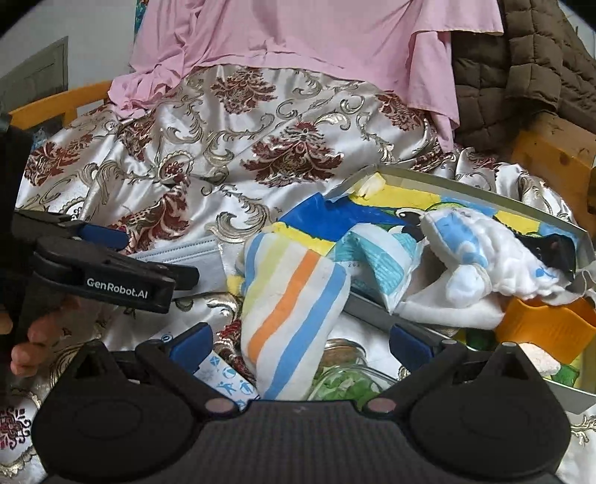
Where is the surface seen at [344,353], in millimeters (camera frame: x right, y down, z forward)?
(26, 58, 162)

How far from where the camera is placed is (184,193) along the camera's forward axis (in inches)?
12.85

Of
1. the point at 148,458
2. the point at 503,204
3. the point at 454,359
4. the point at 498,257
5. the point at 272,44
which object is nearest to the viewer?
the point at 148,458

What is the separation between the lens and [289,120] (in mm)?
454

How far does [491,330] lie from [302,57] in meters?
0.705

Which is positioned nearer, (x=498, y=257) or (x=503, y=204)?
(x=498, y=257)

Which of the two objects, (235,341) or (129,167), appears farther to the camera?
(129,167)

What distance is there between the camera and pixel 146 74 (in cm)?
57.5

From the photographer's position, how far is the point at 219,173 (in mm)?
409

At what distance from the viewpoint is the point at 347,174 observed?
460 mm

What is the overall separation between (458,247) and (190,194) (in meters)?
0.319

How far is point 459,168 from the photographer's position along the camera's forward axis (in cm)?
46.2

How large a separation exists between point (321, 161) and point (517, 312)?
1.241 ft

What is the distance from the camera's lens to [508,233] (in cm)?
16.0

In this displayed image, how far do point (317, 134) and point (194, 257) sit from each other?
34.3 cm

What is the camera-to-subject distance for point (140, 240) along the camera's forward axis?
255mm

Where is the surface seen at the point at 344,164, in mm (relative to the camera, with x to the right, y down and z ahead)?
(72, -162, 452)

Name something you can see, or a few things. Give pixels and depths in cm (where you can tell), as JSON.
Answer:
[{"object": "blue-yellow cloth", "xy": [335, 216], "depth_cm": 33.7}, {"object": "printed packet", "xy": [227, 379], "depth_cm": 16.0}, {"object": "white-blue plush cloth", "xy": [480, 249], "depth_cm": 16.2}, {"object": "striped towel", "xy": [294, 298], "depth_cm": 18.3}, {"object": "brown quilted coat", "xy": [522, 63]}, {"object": "metal tray", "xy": [484, 194], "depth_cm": 31.3}]
